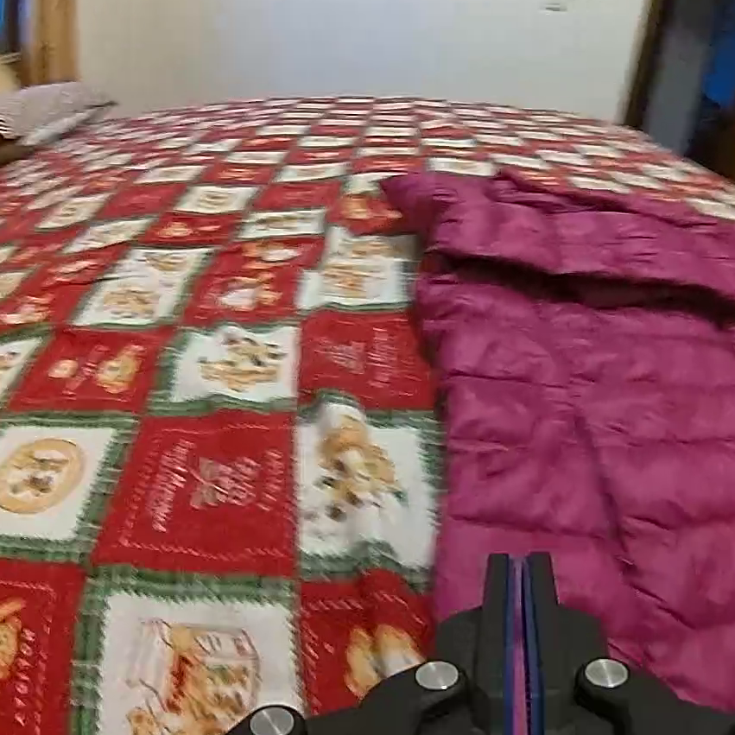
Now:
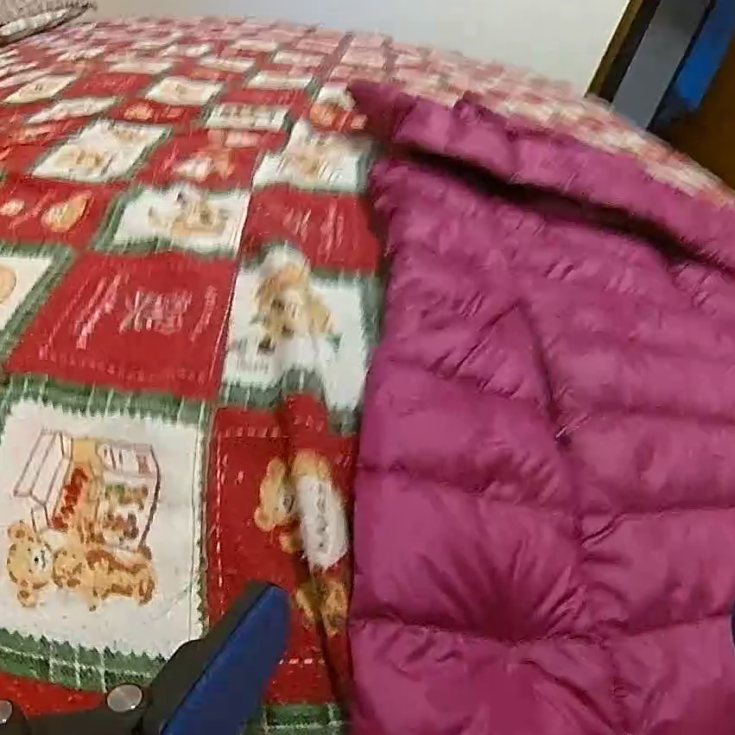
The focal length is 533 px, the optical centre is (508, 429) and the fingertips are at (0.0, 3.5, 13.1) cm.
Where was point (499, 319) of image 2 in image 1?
[558, 449]
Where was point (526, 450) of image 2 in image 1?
[593, 591]
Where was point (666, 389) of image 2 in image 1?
[728, 492]
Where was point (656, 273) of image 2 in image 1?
[710, 346]
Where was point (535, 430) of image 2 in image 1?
[600, 565]
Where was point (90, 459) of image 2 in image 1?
[190, 645]
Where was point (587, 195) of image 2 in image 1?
[632, 277]
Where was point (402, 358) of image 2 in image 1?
[467, 515]
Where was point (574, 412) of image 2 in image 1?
[638, 534]
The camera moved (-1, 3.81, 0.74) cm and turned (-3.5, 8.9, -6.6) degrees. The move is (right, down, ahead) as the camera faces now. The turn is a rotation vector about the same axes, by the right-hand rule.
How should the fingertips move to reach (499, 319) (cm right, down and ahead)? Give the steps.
Same point in image 1: (558, 449)
Lens distortion: small
Corrected for the turn = (558, 449) rotated by (3.5, -8.9, 6.6) degrees = (474, 417)
Disparity in y = 417 - 319 = 98 px
Pixels from centre = 417 - 429 = -12 px
Depth = (focal length * move down - pixels from centre * move ahead) / disparity = (533 * 3.81 - (-12) * 0.74) / 98 = (2030.73 - (-8.88)) / 98 = 2039.61 / 98 = 20.8 cm
Right of the camera = (x - centre x) * depth / focal length = (499 - 508) * 20.8 / 533 = -0.4 cm
Down from the camera = (y - centre y) * depth / focal length = (319 - 429) * 20.8 / 533 = -4.3 cm
From the fingertips = (right, down, depth) - fingertips = (-0.4, -4.3, 20.8) - (0.0, 3.5, 13.1) = (-0.4, -7.8, 7.7) cm
Between the fingers? no
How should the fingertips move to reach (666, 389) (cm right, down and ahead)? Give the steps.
Same point in image 1: (728, 492)
Lens distortion: too large to triangulate
Estimated depth: about 21.5 cm
Right of the camera: about 6.6 cm
Down from the camera: about -1.7 cm
From the fingertips = (right, down, depth) - fingertips = (6.6, -1.7, 21.5) - (0.0, 3.5, 13.1) = (6.6, -5.2, 8.4) cm
Between the fingers? no
